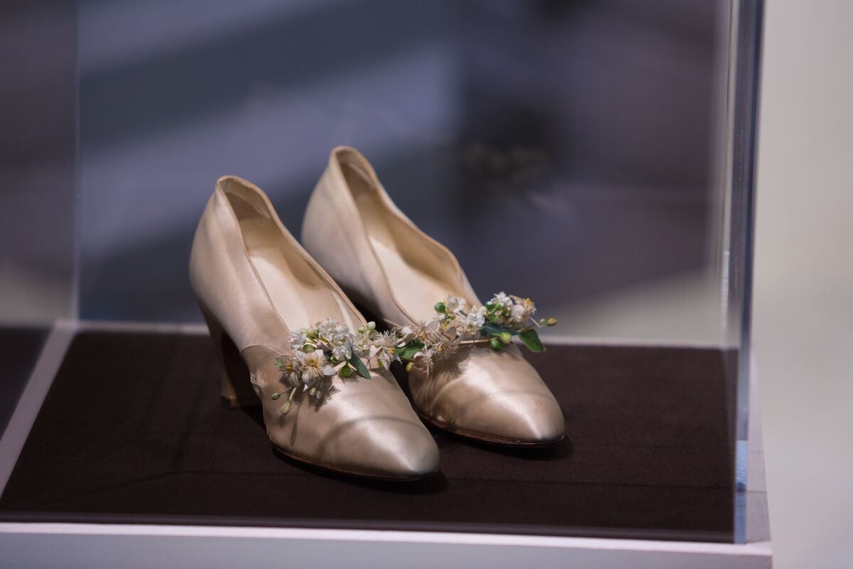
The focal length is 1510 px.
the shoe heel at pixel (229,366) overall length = 7.0 centimetres
